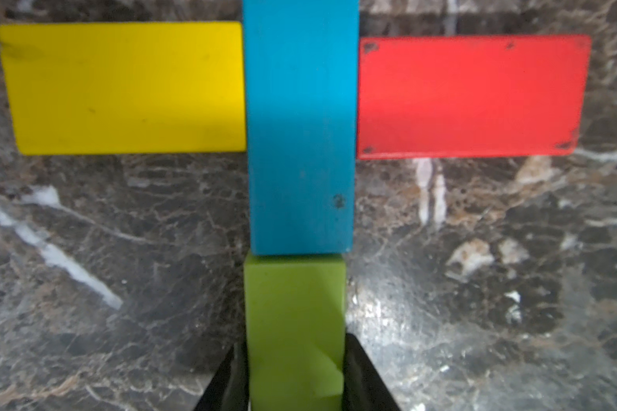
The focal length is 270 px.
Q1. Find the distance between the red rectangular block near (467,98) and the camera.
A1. Close to 2.7 in.

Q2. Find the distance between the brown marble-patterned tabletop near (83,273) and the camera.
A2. Close to 3.6 in.

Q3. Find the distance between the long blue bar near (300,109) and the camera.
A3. Close to 2.7 in.

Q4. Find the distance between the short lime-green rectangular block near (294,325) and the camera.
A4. Close to 3.1 in.

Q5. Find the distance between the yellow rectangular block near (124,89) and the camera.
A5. Close to 2.6 in.

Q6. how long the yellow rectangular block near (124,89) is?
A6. My estimate is 2.3 in.

